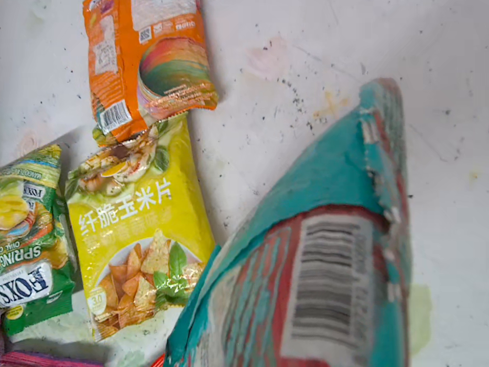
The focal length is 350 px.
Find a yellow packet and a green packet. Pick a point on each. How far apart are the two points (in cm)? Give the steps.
Yellow packet: pixel (135, 201), depth ≈ 27.5 cm
Green packet: pixel (30, 255), depth ≈ 32.4 cm
Offset in the image plane ≈ 12.0 cm
Depth offset = 32.4 - 27.5 = 4.9 cm
Total distance = √(offset in the image plane² + depth offset²) = √(12.0² + 4.9²) = 13.0 cm
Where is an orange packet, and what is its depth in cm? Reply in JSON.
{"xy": [149, 70], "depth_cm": 28.7}
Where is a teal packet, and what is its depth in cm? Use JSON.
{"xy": [289, 354], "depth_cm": 7.3}
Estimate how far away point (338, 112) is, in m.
0.250
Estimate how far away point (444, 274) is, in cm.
21.3
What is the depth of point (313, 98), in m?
0.259
